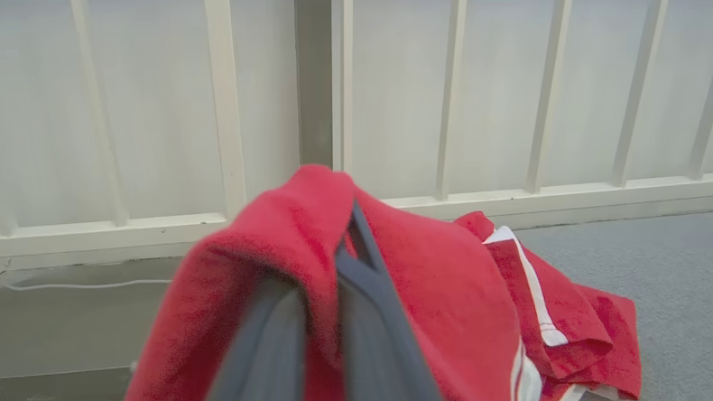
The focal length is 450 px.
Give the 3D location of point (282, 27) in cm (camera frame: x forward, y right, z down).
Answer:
(91.8, -16.0, -37.5)

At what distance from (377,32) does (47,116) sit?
742 mm

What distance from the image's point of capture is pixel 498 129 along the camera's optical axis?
1.12m

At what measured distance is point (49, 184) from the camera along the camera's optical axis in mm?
923

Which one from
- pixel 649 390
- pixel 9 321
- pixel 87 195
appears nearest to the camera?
pixel 649 390

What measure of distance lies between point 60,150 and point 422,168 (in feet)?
2.78

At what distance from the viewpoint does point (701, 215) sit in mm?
599

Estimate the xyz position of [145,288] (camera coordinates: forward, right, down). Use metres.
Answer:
(0.894, -0.440, 0.186)

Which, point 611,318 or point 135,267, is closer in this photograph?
point 611,318

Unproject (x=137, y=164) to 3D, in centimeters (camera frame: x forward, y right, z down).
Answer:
(95.2, -49.7, -7.9)

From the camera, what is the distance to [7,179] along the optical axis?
89.1cm

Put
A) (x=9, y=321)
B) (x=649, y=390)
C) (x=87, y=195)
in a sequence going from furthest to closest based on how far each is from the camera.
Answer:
(x=87, y=195)
(x=9, y=321)
(x=649, y=390)

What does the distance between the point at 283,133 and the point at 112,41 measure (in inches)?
16.31

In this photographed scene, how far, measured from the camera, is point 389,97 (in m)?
1.02

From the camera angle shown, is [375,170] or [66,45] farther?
[375,170]

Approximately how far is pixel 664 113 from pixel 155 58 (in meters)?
1.12

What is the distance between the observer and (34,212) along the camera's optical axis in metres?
0.94

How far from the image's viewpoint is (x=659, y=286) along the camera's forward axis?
45.5 centimetres

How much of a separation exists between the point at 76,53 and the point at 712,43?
4.403 ft

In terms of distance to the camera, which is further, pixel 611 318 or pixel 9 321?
pixel 9 321

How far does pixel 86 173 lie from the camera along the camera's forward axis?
0.93 meters

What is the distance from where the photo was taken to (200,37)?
0.87 meters

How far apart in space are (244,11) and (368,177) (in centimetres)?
48.1
